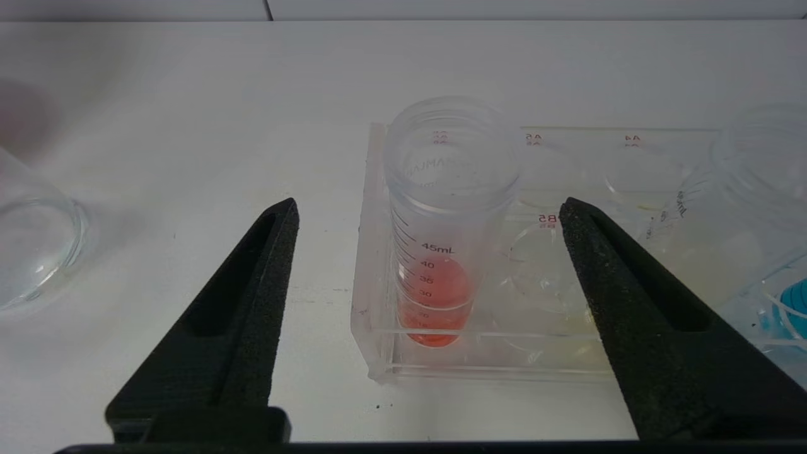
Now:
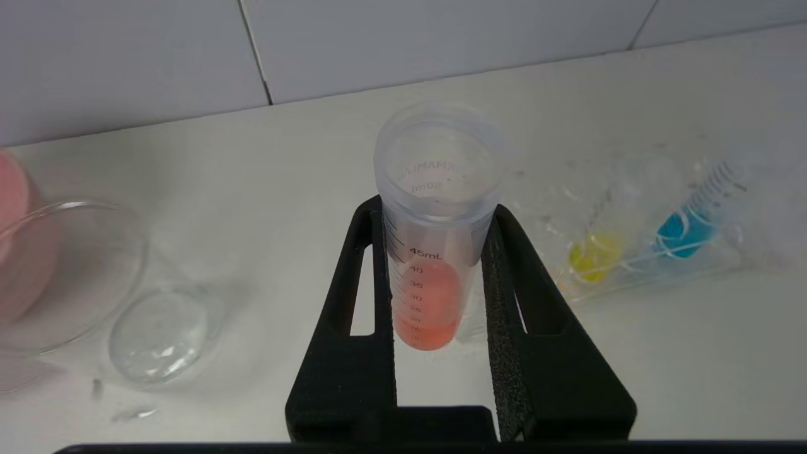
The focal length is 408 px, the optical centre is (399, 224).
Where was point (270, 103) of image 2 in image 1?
[268, 18]
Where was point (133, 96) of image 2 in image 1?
out of view
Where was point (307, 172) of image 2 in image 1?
[273, 101]
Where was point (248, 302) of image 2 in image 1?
[129, 241]
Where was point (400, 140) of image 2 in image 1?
moved
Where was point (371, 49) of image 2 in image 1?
out of view
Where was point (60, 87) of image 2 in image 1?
out of view
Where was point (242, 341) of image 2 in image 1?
[99, 288]
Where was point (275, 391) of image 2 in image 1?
[104, 368]
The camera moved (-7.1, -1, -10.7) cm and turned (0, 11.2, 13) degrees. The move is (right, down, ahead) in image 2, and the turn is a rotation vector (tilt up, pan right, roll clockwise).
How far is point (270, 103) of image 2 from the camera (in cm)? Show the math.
Same point in image 1: (268, 18)
Lens distortion: small
With the camera's turn undone = (268, 18) rotated by (0, -11.2, -13) degrees = (124, 45)
Parallax in x = 124 - 270 = -146 px
Pixels from centre = 124 - 399 = -275 px
Depth = (focal length * move right - pixels from centre * move ahead) / parallax = (408 * (-7.1) - (-275) * (-10.7)) / (-146) = (-2896.8 - 2942.5) / (-146) = -5839.3 / (-146) = 40.0 cm
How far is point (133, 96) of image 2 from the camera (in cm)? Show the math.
Same point in image 1: out of view, so can't triangulate
Depth: about 34.6 cm
